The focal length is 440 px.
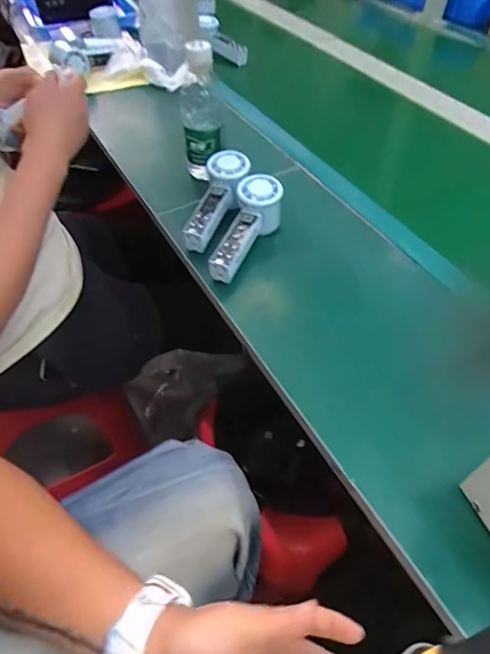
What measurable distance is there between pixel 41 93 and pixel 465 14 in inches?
48.88

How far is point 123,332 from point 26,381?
156mm

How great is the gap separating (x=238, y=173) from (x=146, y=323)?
280 millimetres

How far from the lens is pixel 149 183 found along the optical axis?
2.985 feet

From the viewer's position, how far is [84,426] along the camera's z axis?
1.139m

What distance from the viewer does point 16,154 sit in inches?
25.23

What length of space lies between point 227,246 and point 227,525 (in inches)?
12.01

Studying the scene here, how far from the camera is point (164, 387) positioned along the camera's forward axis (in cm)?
127.1

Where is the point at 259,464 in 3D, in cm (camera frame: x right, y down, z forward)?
(2.0, 19.8, 63.7)

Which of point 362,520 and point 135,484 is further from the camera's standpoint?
point 362,520

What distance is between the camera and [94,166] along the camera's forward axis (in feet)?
3.528

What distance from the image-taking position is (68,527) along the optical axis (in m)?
0.355

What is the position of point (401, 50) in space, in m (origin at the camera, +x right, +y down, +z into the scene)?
(0.492, -0.868, 1.382)

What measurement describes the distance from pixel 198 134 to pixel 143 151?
0.762 ft

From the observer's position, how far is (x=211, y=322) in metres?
0.712

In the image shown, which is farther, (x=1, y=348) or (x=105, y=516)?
(x=1, y=348)

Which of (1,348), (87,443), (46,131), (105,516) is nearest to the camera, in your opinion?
(105,516)

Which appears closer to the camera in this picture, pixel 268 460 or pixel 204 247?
pixel 204 247

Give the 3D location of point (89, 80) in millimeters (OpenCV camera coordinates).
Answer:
(-287, -455, 814)

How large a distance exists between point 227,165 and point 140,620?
523 mm

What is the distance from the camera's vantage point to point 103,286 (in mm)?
728

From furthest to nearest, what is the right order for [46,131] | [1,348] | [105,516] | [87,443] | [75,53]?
[87,443], [75,53], [1,348], [46,131], [105,516]

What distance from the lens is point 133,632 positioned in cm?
30.0
